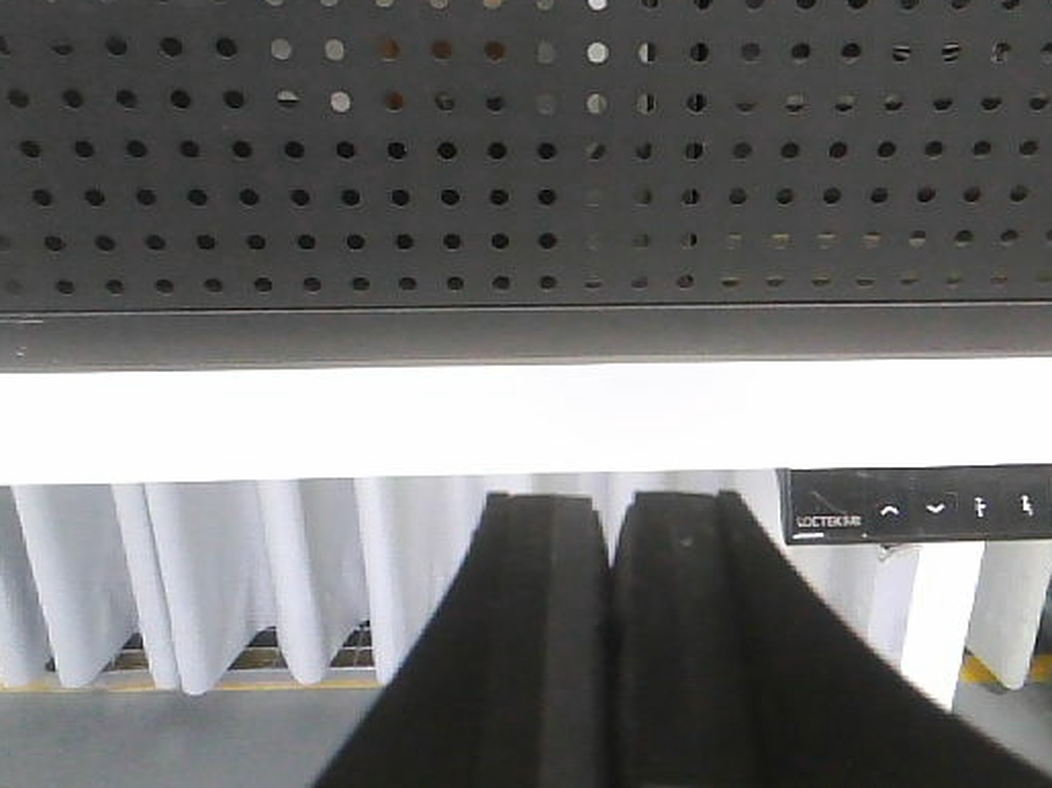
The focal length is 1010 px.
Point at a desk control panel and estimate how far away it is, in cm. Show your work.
Location: (961, 505)
Edges: (961, 468), (963, 539)
Size in the image = √((963 - 961)² + (539 - 468)²) = 71 px
Physical size ≈ 2.6 cm
Depth = focal length · physical size / size in the image = 1010 · 2.6 / 71 = 37.0 cm
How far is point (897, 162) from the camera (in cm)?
34.0
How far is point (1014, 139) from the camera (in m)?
0.339
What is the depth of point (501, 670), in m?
0.080
